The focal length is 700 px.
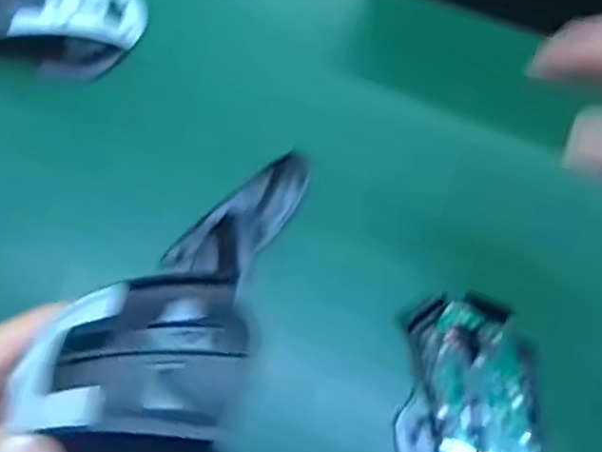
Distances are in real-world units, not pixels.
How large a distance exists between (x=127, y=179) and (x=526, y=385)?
0.59 meters

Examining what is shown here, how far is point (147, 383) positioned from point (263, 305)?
1.047 ft

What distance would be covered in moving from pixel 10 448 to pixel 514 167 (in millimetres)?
381

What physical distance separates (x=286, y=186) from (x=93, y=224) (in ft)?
1.75

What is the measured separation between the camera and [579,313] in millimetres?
472

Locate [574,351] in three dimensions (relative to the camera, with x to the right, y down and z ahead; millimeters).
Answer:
(156, 70, 470)

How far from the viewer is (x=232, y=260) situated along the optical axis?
1.303 ft

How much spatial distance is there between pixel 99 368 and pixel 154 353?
1.7 cm

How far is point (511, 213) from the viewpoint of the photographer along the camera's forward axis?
495 millimetres

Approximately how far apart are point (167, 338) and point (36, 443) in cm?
4.7

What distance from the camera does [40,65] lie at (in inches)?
15.79

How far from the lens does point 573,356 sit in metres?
0.47

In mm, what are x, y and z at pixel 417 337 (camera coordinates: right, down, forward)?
(59, 58, 413)

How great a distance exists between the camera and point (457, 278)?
507 mm

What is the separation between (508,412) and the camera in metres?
0.41

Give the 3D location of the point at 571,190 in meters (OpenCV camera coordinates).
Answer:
(0.162, -0.025, 0.477)

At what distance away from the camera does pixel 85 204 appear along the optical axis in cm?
85.7

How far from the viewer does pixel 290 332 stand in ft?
1.70
